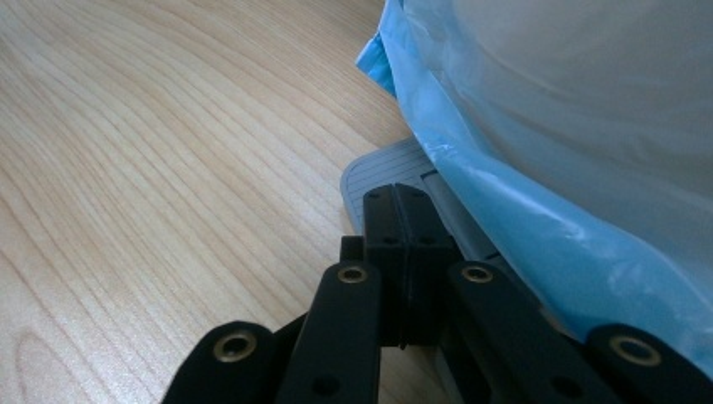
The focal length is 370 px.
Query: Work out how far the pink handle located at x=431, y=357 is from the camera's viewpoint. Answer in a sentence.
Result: I can't find the pink handle in this picture.
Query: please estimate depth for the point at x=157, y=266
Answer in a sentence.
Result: I'd estimate 4.7 in.
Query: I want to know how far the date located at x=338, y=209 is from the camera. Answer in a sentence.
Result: I'd need a view that shows the date, and this one doesn't.
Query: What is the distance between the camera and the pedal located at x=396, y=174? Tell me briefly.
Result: Roughly 4.5 in from the viewpoint.
